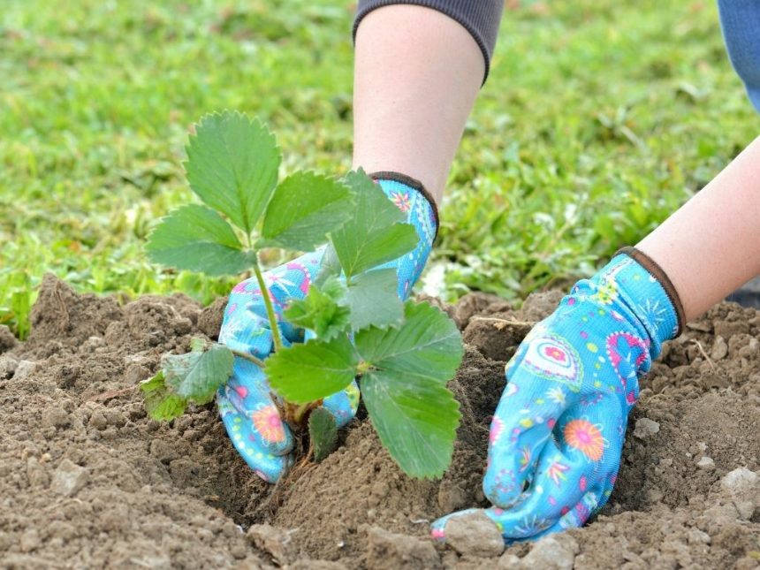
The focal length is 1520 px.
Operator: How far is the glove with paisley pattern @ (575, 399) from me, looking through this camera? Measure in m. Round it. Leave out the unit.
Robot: 0.88
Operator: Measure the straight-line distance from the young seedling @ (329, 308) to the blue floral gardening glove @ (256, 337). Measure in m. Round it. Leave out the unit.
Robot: 0.12
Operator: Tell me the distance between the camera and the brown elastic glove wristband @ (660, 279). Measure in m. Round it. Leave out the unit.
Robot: 0.94
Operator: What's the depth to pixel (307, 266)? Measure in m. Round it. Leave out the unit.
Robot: 0.96
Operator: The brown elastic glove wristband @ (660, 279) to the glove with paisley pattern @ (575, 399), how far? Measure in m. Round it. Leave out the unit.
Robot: 0.11
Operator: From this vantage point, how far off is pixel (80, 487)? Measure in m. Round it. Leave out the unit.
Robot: 0.83
